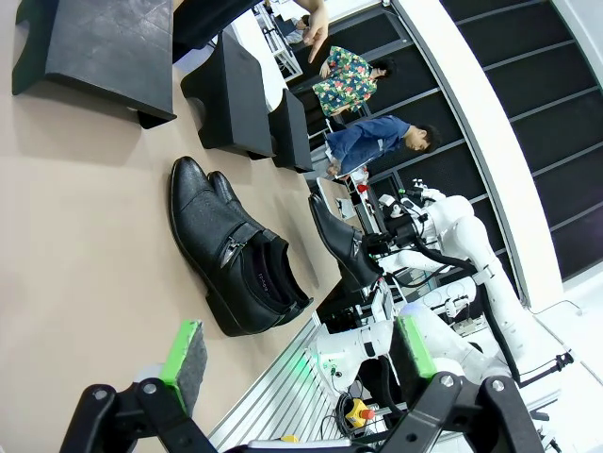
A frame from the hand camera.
range offset the surface at (x=153, y=118) behind the surface at (x=41, y=244)	210 millimetres
depth order the surface at (x=472, y=168) vs the table at (x=76, y=237) - farther	the surface at (x=472, y=168)
the surface at (x=104, y=364) z-depth	263 millimetres
sensor-to-surface at (x=80, y=296) distance	271 millimetres
camera range to the surface at (x=13, y=114)	245 millimetres
